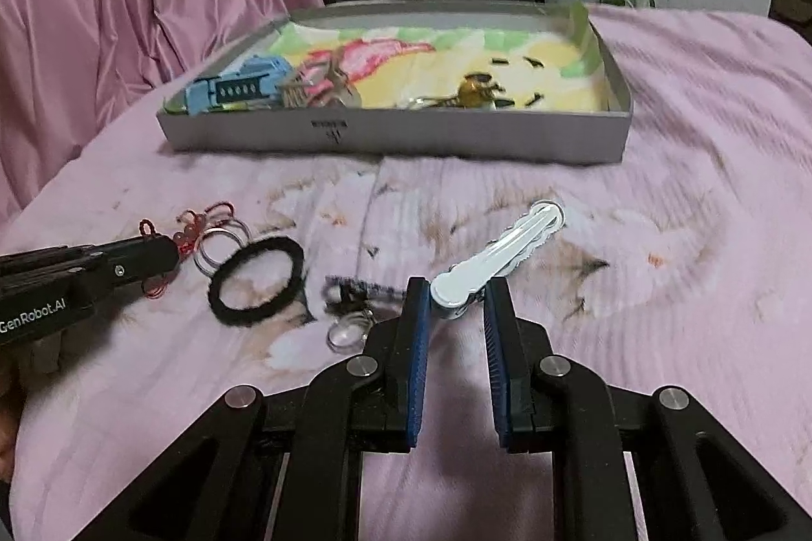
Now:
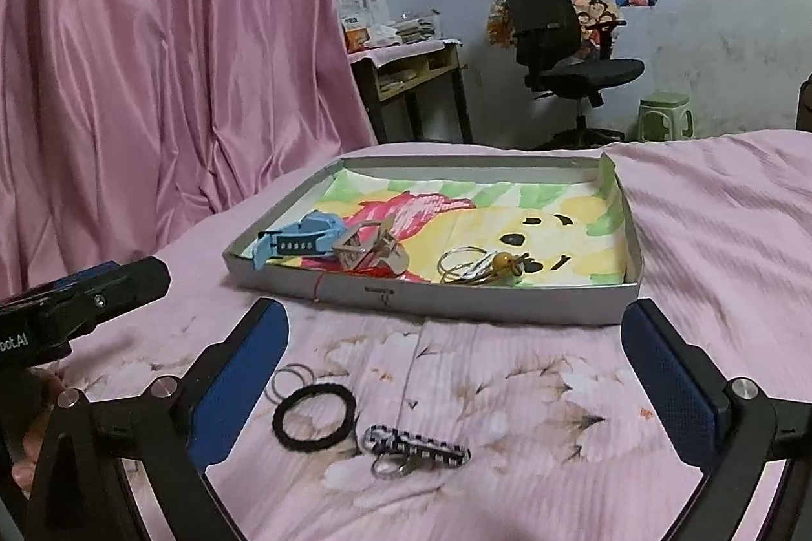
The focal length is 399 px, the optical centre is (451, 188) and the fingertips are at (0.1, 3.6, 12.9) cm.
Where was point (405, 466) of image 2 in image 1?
[368, 332]
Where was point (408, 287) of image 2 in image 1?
[363, 115]
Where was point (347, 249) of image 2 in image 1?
[293, 85]
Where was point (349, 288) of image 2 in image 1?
[294, 129]
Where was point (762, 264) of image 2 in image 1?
[755, 120]
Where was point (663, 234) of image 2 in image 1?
[646, 78]
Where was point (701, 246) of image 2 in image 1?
[688, 94]
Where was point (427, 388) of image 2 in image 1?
[389, 231]
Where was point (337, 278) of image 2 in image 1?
[281, 115]
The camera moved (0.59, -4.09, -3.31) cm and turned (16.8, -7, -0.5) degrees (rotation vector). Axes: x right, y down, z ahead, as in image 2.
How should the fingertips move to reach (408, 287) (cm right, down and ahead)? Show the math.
Match in image 1: (363, 115)
Lens distortion: too large to triangulate
Estimated depth ≈ 26.0 cm
Right of the camera = (x - centre x) * depth / focal length = (408 - 451) * 26.0 / 399 = -2.8 cm
Down from the camera = (y - centre y) * depth / focal length = (287 - 188) * 26.0 / 399 = 6.5 cm
From the fingertips = (right, down, depth) - fingertips = (-2.8, 6.5, 26.0) - (0.1, 3.6, 12.9) = (-2.9, 2.9, 13.1) cm
Would the fingertips close on that exact spot? no
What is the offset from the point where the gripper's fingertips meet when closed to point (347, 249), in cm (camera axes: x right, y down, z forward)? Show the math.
Match in image 1: (293, 85)
Lens distortion: too large to triangulate
Estimated depth ≈ 30.2 cm
Right of the camera ≈ -8.1 cm
Down from the camera ≈ 4.8 cm
From the fingertips = (right, down, depth) - fingertips = (-8.1, 4.8, 30.2) - (0.1, 3.6, 12.9) = (-8.2, 1.2, 17.3) cm
Would the fingertips close on that exact spot? no
